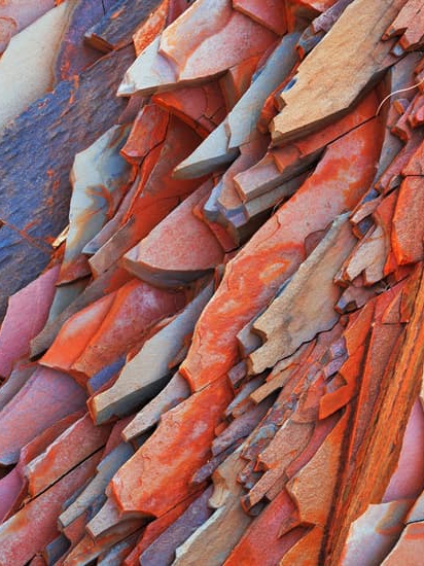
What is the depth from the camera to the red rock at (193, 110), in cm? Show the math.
Opposite edges: (151, 101), (224, 101)
Actual size across the view ≈ 30.7 cm
Size in pixels = 224 − 151 = 73 px
Focal length ≈ 1020 px
Depth = focal length × actual size / size in pixels = 1020 × 30.7 / 73 = 429.0 cm
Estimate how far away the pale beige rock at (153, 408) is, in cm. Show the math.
Opposite edges: (184, 379), (125, 441)
Actual size across the view ≈ 30.4 cm
Size in pixels = √((184 − 125)² + (441 − 379)²) = 86 px
Depth = focal length × actual size / size in pixels = 1020 × 30.4 / 86 = 360.6 cm
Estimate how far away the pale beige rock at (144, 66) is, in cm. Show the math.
Opposite edges: (117, 93), (177, 74)
Actual size across the view ≈ 26.3 cm
Size in pixels = √((177 − 117)² + (93 − 74)²) = 63 px
Depth = focal length × actual size / size in pixels = 1020 × 26.3 / 63 = 425.8 cm
